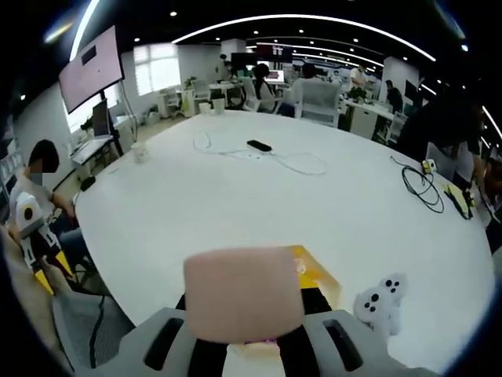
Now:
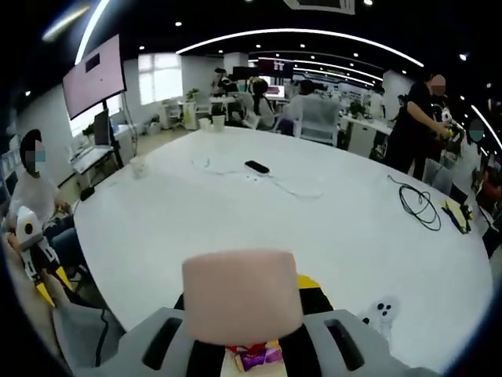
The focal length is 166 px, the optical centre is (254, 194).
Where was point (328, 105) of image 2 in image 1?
[328, 88]
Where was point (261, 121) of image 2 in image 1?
[261, 105]
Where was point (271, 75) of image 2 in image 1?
[269, 60]
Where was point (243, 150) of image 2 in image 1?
[245, 130]
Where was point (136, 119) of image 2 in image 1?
[134, 110]
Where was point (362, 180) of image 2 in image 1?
[365, 159]
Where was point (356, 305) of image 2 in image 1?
[365, 282]
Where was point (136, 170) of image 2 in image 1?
[137, 154]
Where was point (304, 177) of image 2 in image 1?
[307, 155]
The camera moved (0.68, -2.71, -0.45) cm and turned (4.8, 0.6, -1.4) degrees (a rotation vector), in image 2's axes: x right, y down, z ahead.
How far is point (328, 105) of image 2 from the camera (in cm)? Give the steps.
Match in image 1: (328, 88)
Lens distortion: too large to triangulate
Depth by eye ≈ 152.0 cm
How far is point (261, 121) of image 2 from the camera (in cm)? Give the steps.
Match in image 1: (261, 105)
Lens distortion: too large to triangulate
Depth by eye ≈ 208.2 cm
